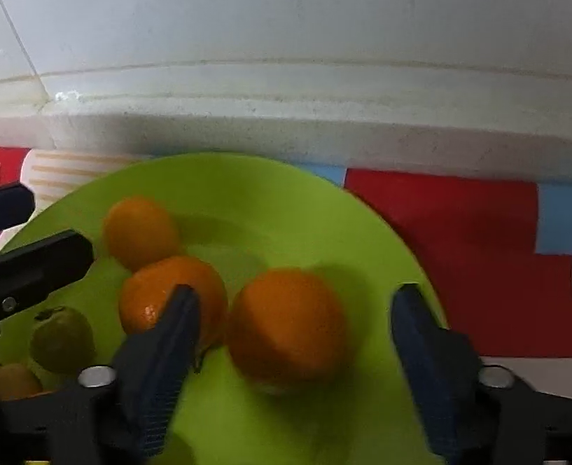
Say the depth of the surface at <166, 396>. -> I'd estimate 0.088 m.
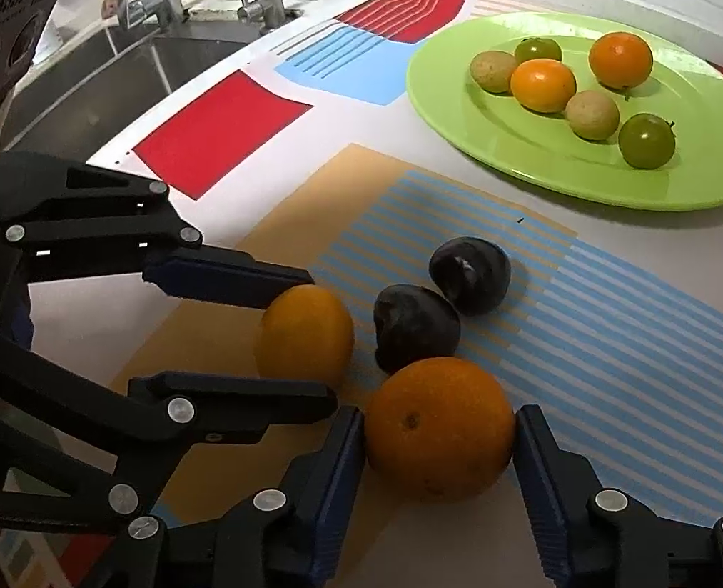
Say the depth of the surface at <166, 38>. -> I'd estimate 0.512 m.
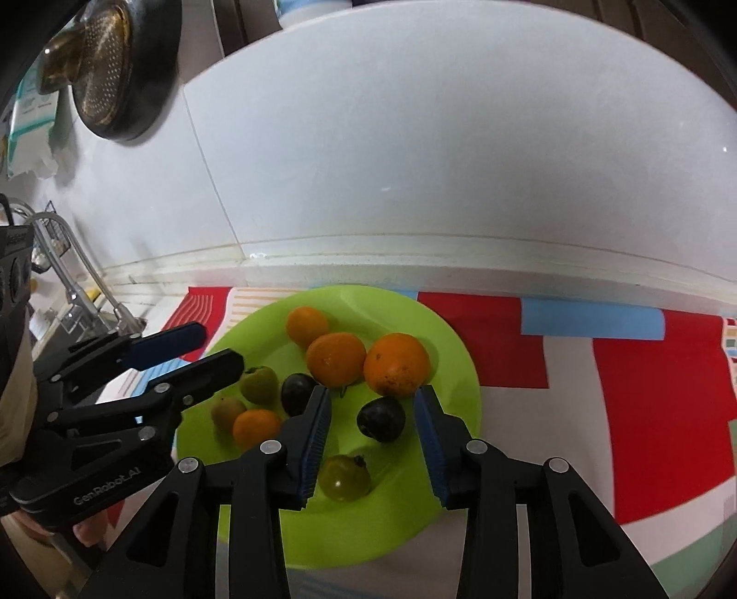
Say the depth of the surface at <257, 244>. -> I'd estimate 0.266 m.
